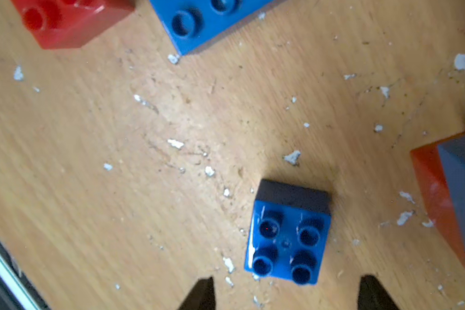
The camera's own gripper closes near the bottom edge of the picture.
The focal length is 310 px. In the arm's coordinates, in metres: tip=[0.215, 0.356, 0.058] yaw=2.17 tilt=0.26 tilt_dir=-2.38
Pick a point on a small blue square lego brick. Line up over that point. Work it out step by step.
Small blue square lego brick: pixel (292, 217)
Going straight down, the gripper lands at: (283, 233)
Error right in the image: about 0.004 m
Error up in the image: about 0.007 m
Image right, in the arm's axes = (cos(yaw), sin(yaw)) = (cos(2.17), sin(2.17)) = (-0.564, 0.826)
Image up, in the arm's axes = (-sin(yaw), cos(yaw)) = (-0.826, -0.564)
Move = error right * image right + error up * image up = 0.004 * (-0.564, 0.826) + 0.007 * (-0.826, -0.564) = (-0.008, -0.001) m
Goal = tip + move = (0.215, 0.356) + (-0.008, -0.001) = (0.207, 0.355) m
Distance to move = sqrt((-0.008)^2 + (-0.001)^2) = 0.008 m
Already lined up (within 0.02 m)? 0.008 < 0.02, so yes
